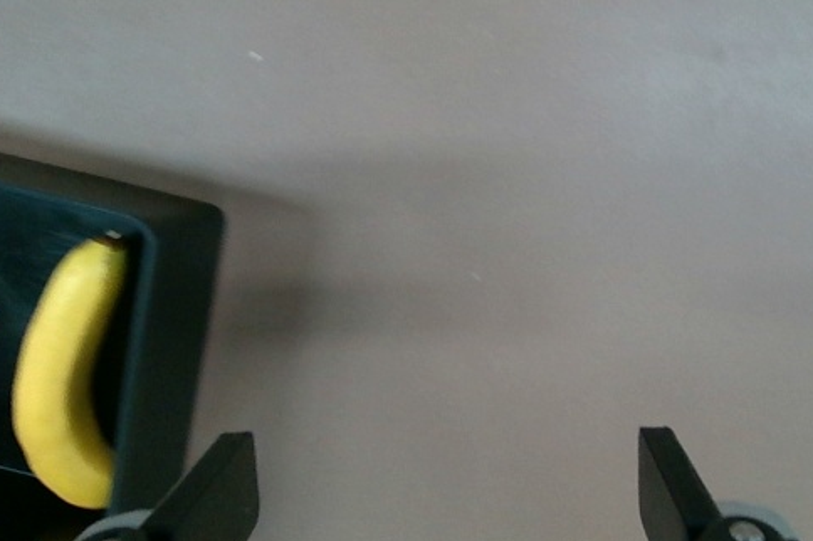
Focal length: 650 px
### Please say whether the banana at (56, 427) lies to the right of the robot's hand.
No.

### Robot, how far forward along the gripper's axis is the banana at (56, 427) from your fingertips? Give it in inches. Number only.
8.3

